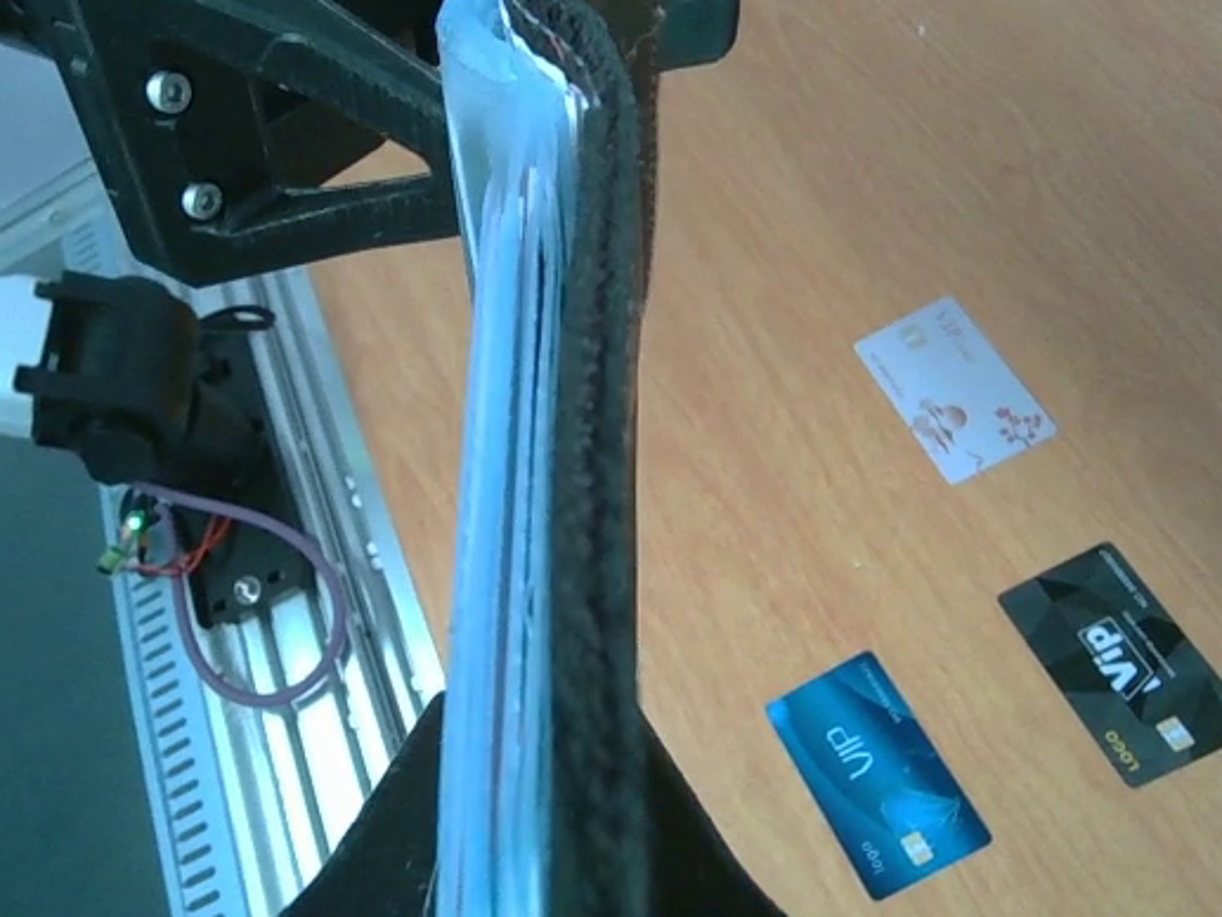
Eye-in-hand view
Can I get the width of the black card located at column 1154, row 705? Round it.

Close to 5 cm.

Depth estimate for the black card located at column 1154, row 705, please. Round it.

The camera is 36 cm from the black card located at column 1154, row 705.

